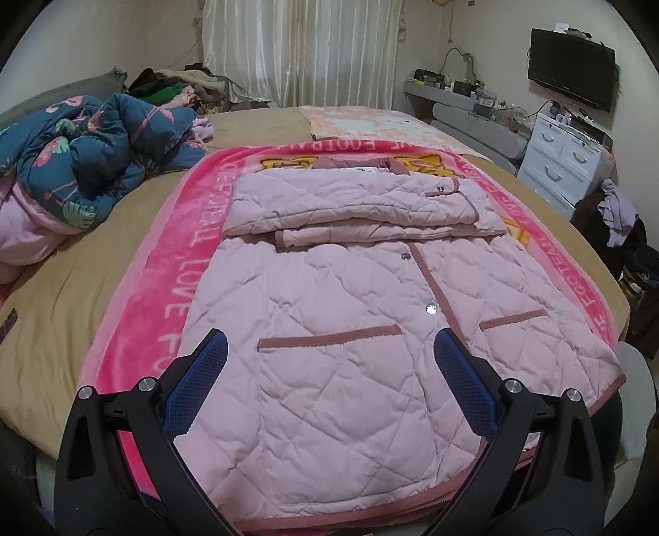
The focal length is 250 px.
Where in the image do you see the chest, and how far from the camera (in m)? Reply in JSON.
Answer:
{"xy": [349, 205], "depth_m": 0.359}

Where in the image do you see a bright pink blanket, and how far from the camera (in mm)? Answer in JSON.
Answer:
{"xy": [181, 264], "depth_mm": 367}

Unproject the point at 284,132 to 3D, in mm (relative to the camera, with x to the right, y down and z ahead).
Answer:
(-192, -561, 984)

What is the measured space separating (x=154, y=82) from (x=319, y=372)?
2284 millimetres

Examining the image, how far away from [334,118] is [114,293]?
1289 mm

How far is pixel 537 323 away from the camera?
0.251 m

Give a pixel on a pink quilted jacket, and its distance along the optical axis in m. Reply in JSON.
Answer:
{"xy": [329, 321], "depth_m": 0.259}

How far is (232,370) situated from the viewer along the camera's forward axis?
213 mm

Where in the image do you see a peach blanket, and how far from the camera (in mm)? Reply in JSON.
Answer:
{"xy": [370, 127], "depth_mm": 1085}

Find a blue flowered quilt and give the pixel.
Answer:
(82, 156)

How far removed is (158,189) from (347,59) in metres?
2.598

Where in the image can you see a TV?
(572, 68)

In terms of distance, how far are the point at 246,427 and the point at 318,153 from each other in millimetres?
717

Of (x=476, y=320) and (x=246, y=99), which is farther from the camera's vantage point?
(x=246, y=99)

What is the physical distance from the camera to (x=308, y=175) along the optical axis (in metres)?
0.437

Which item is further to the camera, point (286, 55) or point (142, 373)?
point (286, 55)

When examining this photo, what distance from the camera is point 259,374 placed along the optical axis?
212 millimetres

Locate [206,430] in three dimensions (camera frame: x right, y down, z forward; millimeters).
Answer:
(-106, 146, 166)

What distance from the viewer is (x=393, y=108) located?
2606 mm

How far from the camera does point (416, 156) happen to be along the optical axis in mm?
753

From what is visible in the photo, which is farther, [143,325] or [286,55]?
[286,55]

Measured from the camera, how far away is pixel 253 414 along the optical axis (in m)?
0.185

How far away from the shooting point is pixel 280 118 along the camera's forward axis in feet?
3.971
